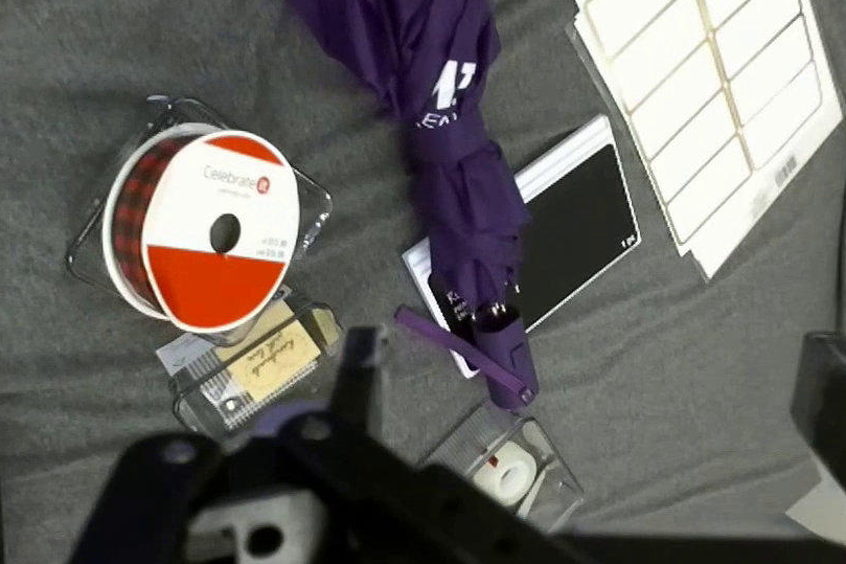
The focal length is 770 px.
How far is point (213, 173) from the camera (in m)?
0.352
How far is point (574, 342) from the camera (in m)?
0.681
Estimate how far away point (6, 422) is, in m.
0.438
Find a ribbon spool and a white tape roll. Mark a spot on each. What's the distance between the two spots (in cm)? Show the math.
Ribbon spool: at (202, 197), depth ~ 35.0 cm
White tape roll: at (504, 477), depth ~ 64.0 cm
Difference in the image plane ~ 25.7 cm
Depth difference = 64.0 - 35.0 = 29.0 cm
Distance = sqrt(difference in the image plane**2 + depth difference**2) = sqrt(25.7**2 + 29.0**2) = 38.7 cm
